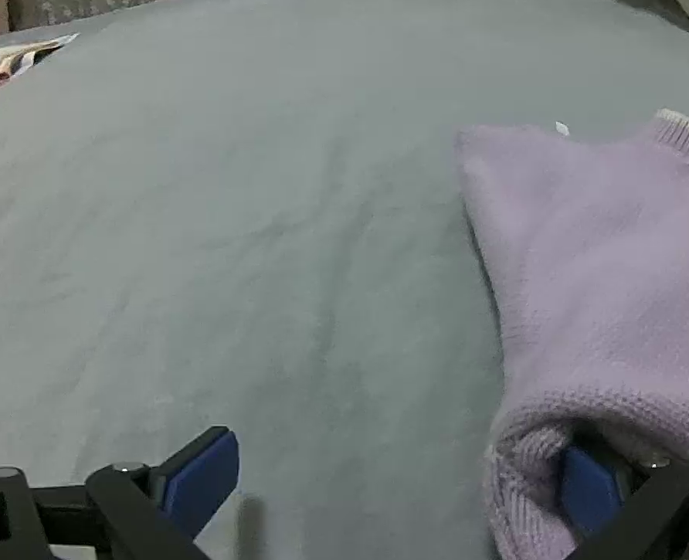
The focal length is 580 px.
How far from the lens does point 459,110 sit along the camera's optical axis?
394 mm

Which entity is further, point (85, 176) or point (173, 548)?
point (85, 176)

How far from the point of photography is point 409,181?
0.318 m

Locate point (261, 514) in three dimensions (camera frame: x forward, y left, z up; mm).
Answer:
(167, 27, -72)

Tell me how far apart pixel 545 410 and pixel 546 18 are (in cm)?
63.6

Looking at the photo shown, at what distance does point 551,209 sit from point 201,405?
0.156 m

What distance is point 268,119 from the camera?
424 mm

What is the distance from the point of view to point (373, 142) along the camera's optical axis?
36.6 cm

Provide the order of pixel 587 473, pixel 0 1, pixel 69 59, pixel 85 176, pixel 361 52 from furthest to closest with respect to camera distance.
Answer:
pixel 0 1 > pixel 69 59 > pixel 361 52 > pixel 85 176 > pixel 587 473

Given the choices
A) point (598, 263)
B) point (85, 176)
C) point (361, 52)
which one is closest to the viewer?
point (598, 263)

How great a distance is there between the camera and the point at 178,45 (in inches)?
28.23

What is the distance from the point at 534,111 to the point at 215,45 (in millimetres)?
441

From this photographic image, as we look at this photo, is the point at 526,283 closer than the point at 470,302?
Yes

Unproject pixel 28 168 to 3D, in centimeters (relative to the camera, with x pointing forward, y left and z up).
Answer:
(44.5, 27.8, 9.9)

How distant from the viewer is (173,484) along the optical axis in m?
0.105

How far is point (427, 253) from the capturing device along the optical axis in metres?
0.262

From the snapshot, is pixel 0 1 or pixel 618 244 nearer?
pixel 618 244

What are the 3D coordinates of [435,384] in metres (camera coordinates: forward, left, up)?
(0.200, -0.032, -0.037)

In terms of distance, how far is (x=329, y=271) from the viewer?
261 millimetres

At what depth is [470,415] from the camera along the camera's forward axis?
18.7cm

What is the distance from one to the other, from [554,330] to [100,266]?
0.235 m

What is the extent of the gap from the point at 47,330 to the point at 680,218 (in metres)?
0.287

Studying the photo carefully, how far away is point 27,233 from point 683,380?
1.228 feet
